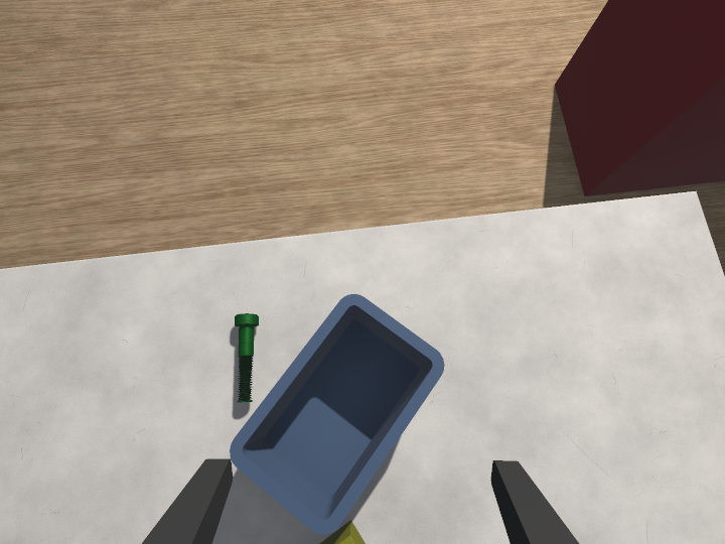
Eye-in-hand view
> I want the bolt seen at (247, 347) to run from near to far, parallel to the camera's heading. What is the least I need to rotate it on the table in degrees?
about 4°
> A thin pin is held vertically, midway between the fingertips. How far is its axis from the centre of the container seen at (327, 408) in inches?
about 0.7 inches
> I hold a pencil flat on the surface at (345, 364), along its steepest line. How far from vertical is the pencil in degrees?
about 90°
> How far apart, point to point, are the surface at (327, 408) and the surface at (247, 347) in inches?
about 3.0 inches
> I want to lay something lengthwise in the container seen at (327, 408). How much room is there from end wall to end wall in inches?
about 4.4 inches
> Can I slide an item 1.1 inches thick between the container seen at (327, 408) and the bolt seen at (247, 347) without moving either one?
no
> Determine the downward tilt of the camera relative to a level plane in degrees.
about 75°
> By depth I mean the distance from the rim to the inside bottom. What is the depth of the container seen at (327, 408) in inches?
about 2.6 inches
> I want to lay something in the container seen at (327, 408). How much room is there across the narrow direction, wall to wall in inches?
about 2.6 inches
